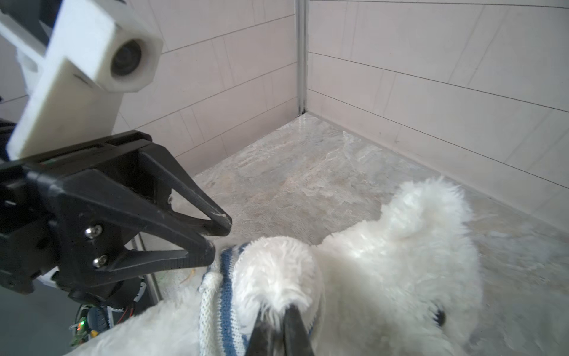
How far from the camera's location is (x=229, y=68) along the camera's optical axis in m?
0.627

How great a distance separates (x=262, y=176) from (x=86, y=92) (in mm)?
511

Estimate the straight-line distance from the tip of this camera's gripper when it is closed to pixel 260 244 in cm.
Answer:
2.8

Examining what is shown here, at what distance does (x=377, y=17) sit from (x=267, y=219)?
0.558 metres

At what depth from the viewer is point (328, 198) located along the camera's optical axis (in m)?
0.532

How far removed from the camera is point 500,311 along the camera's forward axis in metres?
0.340

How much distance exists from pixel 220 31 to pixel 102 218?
64.1 centimetres

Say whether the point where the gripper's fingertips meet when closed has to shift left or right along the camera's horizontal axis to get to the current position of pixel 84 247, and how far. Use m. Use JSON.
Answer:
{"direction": "left", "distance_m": 0.102}

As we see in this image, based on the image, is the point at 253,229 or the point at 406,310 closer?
the point at 406,310

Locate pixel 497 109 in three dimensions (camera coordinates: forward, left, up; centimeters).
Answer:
(42.2, -47.0, 16.2)

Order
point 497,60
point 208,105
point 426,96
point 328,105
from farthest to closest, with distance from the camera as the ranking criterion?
1. point 328,105
2. point 208,105
3. point 426,96
4. point 497,60

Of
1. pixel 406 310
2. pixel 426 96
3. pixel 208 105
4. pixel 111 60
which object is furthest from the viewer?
pixel 208 105

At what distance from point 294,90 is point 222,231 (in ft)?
2.592

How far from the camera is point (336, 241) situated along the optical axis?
15.4 cm

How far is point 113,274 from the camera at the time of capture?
0.119 metres

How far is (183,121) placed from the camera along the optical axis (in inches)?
24.45

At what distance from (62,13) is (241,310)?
0.434 feet

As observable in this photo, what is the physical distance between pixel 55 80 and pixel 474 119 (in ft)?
2.209

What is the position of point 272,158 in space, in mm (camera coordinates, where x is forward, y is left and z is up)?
(663, 7, 102)

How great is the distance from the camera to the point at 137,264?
11.9 centimetres

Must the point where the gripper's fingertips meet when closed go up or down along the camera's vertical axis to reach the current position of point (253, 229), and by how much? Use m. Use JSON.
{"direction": "down", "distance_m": 0.037}

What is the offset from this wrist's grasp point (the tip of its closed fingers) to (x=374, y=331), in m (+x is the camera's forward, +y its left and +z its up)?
(0.023, -0.061, -0.027)

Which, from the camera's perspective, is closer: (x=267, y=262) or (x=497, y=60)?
(x=267, y=262)

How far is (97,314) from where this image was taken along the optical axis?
384 millimetres

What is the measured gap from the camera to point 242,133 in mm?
770

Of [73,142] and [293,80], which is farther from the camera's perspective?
[293,80]

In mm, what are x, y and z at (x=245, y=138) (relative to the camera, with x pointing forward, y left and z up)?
(787, 115, 197)
